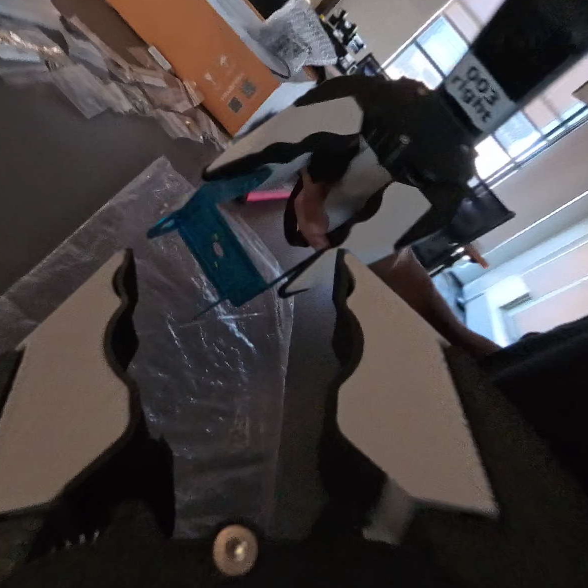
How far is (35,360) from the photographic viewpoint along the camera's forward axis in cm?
7.9

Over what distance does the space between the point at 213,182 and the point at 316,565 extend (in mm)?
167

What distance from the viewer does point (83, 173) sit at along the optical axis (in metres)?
0.26

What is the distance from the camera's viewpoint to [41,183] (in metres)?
0.22

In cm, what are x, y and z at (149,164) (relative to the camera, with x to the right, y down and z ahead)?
(-12.5, -11.0, 32.4)

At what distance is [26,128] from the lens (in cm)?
23.7

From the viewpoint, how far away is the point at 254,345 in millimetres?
297

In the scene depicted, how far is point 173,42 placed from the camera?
45.8cm

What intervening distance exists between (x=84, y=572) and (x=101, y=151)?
302 millimetres

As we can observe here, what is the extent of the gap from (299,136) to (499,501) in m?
0.18

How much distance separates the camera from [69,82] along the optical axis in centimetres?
29.1

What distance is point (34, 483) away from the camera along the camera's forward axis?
0.06 metres

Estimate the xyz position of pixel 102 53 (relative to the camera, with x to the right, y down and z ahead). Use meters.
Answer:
(-0.185, -0.230, 0.359)

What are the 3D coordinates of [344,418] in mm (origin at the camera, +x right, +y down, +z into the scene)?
(8, 23, 76)

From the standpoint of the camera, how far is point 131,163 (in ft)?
1.00
